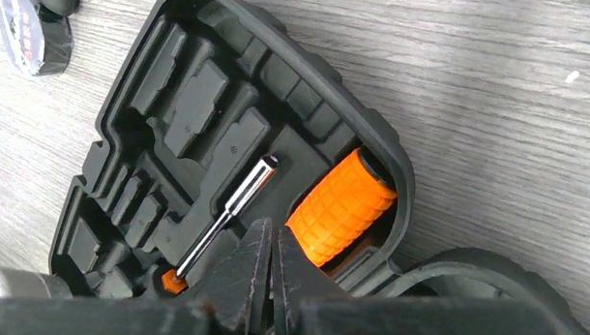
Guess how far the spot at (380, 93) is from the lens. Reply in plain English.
The distance between the lens and the spot at (380, 93) is 0.173 metres.
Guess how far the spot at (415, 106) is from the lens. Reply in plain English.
The distance between the lens and the spot at (415, 106) is 0.168 metres.
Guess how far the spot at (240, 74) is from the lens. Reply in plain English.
The distance between the lens and the spot at (240, 74) is 0.183 metres.
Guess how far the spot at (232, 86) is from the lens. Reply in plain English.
The distance between the lens and the spot at (232, 86) is 0.181 metres.
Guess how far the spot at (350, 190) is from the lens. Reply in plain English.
The distance between the lens and the spot at (350, 190) is 0.153 metres.
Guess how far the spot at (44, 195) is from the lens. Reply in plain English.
The distance between the lens and the spot at (44, 195) is 0.331 metres.
